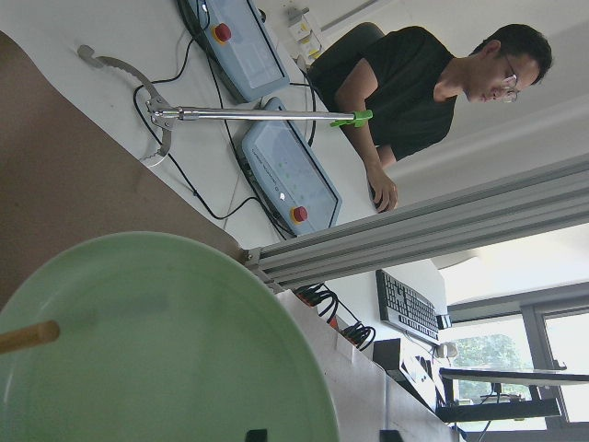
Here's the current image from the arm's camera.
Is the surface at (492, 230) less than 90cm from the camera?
yes
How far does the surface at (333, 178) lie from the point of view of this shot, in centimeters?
approx. 112.7cm
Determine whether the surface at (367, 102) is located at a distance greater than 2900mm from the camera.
no
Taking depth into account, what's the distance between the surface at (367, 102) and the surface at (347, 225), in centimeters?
approx. 104.8cm
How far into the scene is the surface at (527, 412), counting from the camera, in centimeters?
approx. 106.8cm
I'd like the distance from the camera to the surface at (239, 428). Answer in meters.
approx. 0.213m
